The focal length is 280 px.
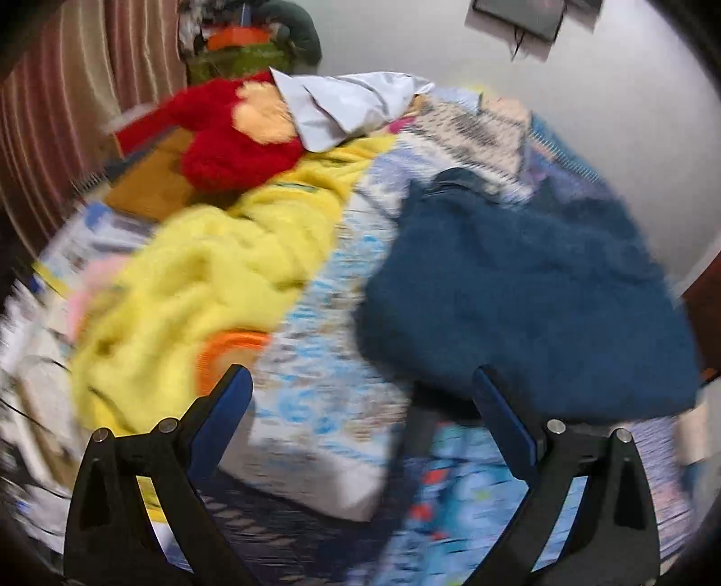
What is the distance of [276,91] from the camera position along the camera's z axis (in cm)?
34.1

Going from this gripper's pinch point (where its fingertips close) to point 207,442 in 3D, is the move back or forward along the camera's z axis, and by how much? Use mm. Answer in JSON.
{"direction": "back", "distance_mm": 64}

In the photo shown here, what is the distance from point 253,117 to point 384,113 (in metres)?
0.280

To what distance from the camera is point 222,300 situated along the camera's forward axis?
148 mm

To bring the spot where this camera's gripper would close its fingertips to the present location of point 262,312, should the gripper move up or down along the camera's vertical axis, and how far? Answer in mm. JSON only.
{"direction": "up", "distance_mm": 22}

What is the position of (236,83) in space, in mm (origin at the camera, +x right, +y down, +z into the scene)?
(-212, -353, 337)

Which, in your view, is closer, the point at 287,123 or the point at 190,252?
the point at 190,252

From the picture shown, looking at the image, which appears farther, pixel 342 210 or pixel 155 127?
pixel 155 127

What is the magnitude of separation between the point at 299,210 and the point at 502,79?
1.389 m

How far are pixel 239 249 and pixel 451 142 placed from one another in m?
0.409

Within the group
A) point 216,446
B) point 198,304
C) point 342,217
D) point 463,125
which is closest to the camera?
point 216,446

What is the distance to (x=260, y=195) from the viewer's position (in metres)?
0.249

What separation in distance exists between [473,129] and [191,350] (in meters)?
0.573

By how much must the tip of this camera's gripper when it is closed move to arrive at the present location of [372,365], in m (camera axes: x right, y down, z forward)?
(0.009, 0.018, 0.059)

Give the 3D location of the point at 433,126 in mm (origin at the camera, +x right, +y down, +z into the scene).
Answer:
(133, -301, 434)

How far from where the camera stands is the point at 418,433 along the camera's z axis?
187 millimetres

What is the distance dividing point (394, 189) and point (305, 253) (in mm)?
148

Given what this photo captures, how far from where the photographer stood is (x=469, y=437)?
189 millimetres

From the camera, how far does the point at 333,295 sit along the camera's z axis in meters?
0.177

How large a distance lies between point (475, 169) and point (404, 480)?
422mm

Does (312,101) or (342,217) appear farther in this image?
(312,101)

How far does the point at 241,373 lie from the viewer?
0.099 metres

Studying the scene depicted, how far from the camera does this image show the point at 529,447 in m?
0.058

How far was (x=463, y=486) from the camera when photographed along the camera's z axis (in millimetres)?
163

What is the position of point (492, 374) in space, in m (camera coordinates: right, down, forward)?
(0.050, 0.032, 0.094)

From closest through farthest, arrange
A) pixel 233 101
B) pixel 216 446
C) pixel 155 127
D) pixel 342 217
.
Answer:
pixel 216 446
pixel 342 217
pixel 233 101
pixel 155 127

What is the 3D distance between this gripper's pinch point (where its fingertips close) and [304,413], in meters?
0.056
